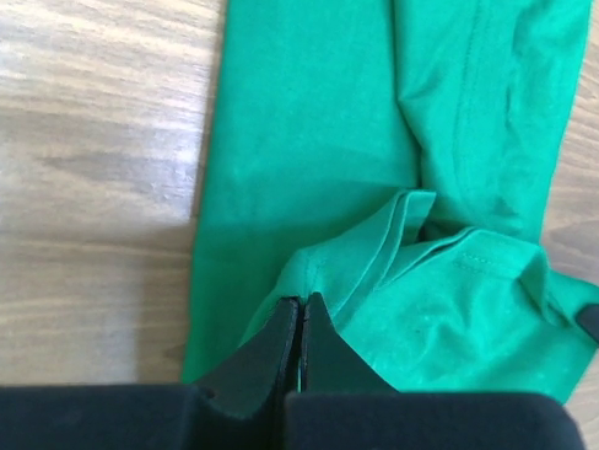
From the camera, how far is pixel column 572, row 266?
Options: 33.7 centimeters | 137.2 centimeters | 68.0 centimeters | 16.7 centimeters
33.7 centimeters
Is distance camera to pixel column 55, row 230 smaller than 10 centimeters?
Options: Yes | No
No
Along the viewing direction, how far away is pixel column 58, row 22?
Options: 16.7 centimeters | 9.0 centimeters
16.7 centimeters
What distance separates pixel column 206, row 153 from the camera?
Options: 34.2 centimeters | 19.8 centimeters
19.8 centimeters
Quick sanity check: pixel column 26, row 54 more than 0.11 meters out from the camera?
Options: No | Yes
Yes
